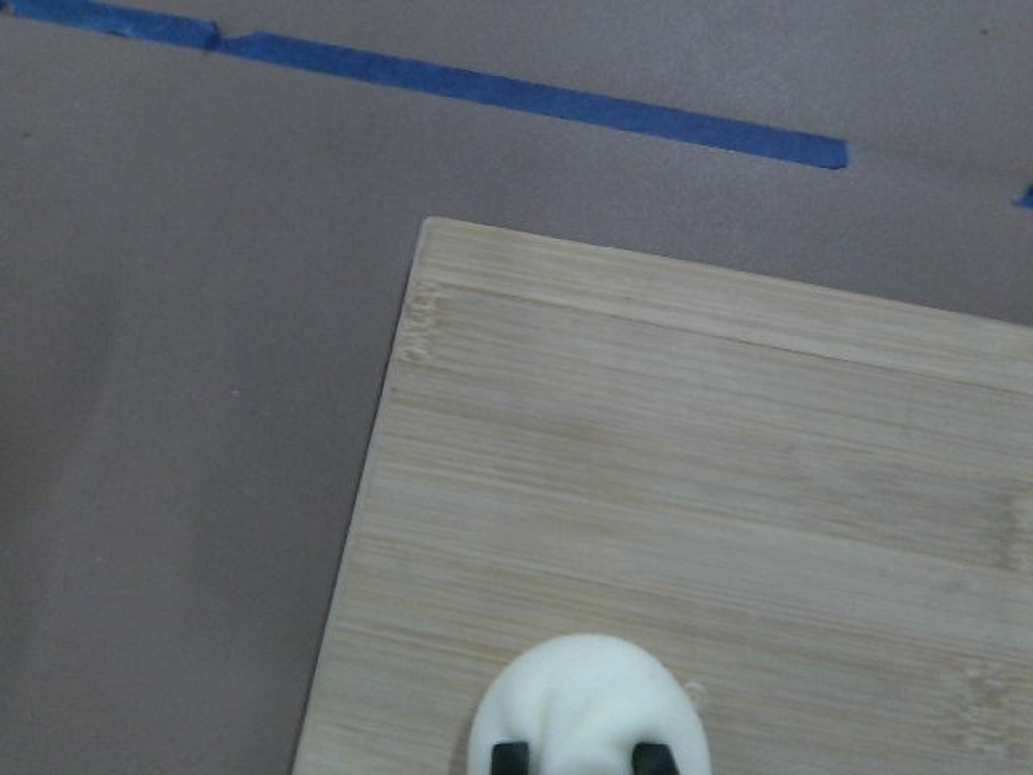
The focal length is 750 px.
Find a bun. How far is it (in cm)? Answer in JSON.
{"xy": [591, 693], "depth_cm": 16.5}
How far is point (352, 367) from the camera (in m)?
0.212
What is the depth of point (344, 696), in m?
0.181
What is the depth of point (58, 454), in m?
0.206
